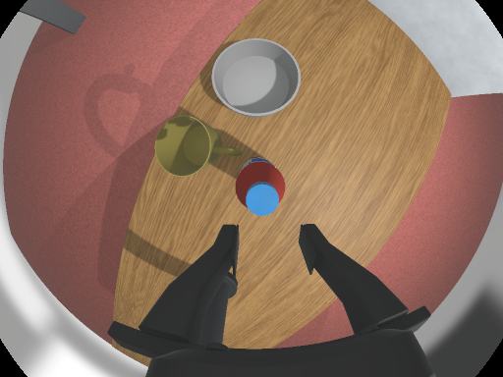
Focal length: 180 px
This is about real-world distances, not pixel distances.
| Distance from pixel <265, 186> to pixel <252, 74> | 23.4 cm |
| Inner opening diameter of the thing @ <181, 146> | 7.7 cm |
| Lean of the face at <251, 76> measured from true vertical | 90 deg |
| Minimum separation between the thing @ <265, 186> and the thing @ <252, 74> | 6.4 cm |
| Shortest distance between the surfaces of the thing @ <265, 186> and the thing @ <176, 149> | 1.4 cm |
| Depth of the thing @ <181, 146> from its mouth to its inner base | 9.6 cm |
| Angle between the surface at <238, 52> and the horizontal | 83 deg |
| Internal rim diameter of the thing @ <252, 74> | 12.9 cm |
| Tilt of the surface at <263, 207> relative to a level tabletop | 0 deg |
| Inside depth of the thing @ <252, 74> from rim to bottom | 4.8 cm |
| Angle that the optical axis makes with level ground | 77 deg |
